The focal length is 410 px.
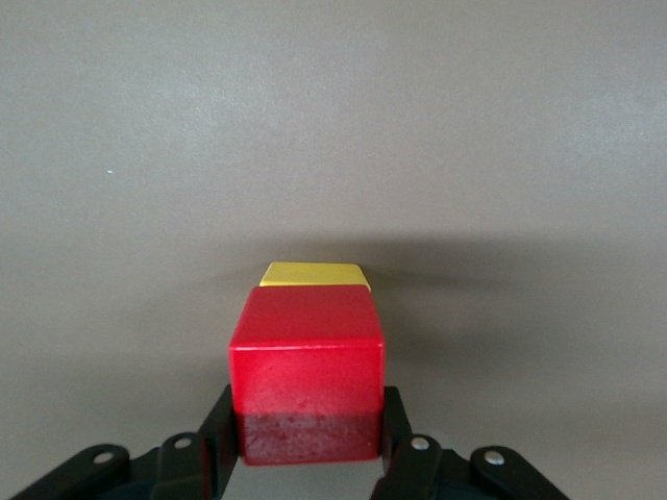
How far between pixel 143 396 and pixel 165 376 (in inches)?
0.73

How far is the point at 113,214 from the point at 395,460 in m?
0.188

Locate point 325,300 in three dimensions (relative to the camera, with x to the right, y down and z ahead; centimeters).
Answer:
(-0.4, 1.8, 15.8)

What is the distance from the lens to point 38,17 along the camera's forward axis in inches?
7.62

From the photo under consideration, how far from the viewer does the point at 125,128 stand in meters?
0.205

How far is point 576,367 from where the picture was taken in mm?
245

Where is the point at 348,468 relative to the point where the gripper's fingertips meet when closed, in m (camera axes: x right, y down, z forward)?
(0.018, 0.071, 0.086)

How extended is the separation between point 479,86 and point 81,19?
0.201m

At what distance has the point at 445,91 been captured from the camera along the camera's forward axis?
209 millimetres

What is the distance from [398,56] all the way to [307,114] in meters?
0.054

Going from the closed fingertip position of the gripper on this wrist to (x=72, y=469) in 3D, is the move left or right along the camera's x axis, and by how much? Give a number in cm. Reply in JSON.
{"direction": "left", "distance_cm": 5.6}

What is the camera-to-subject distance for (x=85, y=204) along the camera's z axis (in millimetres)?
212

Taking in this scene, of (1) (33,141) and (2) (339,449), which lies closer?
(2) (339,449)

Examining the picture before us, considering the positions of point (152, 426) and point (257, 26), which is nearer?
point (257, 26)

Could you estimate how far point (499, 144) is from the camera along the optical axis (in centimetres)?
21.6

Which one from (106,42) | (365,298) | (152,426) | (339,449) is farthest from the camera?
(152,426)

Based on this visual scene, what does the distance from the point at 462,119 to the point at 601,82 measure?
0.077 meters

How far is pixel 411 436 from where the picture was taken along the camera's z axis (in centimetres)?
11.8

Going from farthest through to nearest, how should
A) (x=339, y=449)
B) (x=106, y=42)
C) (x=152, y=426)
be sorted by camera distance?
(x=152, y=426) → (x=106, y=42) → (x=339, y=449)

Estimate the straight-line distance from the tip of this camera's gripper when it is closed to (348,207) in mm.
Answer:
105

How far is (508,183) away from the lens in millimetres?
221

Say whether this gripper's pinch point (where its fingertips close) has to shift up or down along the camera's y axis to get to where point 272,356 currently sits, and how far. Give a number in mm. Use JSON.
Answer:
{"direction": "up", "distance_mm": 30}

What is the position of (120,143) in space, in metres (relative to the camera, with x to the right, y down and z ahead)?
(-0.111, -0.057, 0.207)

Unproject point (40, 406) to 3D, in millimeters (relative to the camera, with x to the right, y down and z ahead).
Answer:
(-172, 89, 233)

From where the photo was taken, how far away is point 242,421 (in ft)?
0.435

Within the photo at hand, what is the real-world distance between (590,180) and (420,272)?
0.107m

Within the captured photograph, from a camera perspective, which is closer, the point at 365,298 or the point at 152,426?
the point at 365,298
